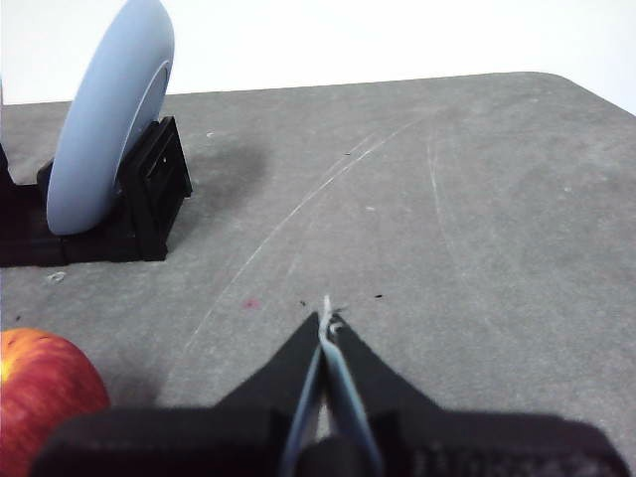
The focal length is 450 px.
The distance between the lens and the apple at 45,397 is 18.5 cm.
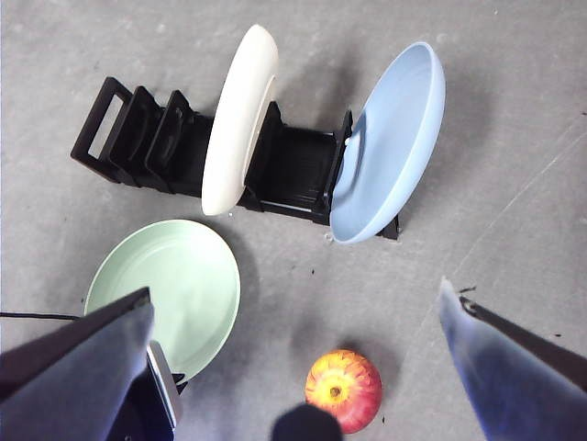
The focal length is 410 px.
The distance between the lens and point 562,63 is 48.2 cm.
